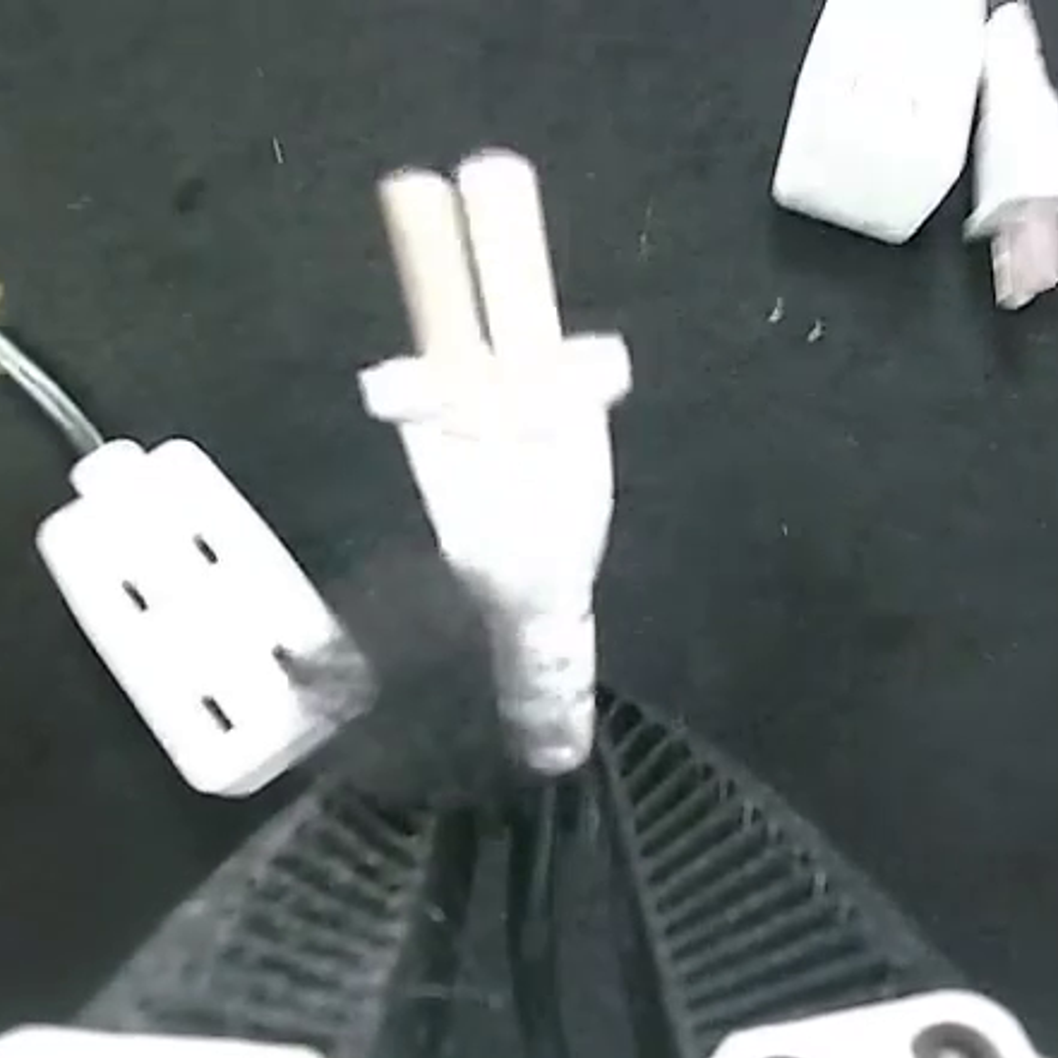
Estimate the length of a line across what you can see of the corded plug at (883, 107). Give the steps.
Actual size ≈ 3.2 cm
Edge pixels: (798, 86), (968, 129)
Size in the image = √((968 - 798)² + (129 - 86)²) = 175 px
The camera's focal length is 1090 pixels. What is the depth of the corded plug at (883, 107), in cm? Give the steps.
Depth = focal length · actual size / size in the image = 1090 · 3.2 / 175 = 19.9 cm
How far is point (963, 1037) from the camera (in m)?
0.074
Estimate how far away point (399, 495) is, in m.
0.190
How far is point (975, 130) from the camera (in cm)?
20.8
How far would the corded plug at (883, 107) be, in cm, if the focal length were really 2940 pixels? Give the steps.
Depth = focal length · actual size / size in the image = 2940 · 3.2 / 175 = 53.8 cm
